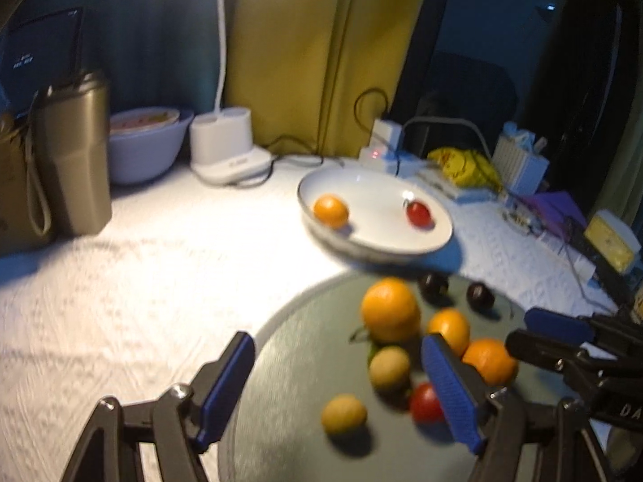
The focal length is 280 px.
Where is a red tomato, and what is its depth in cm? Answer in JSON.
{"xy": [418, 213], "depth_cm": 30.4}
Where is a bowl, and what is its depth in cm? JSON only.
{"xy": [147, 142], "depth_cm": 23.2}
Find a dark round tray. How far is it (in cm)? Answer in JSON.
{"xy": [303, 479], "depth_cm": 11.4}
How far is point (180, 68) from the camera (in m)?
0.25
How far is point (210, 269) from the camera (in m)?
0.21
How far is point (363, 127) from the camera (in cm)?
40.8
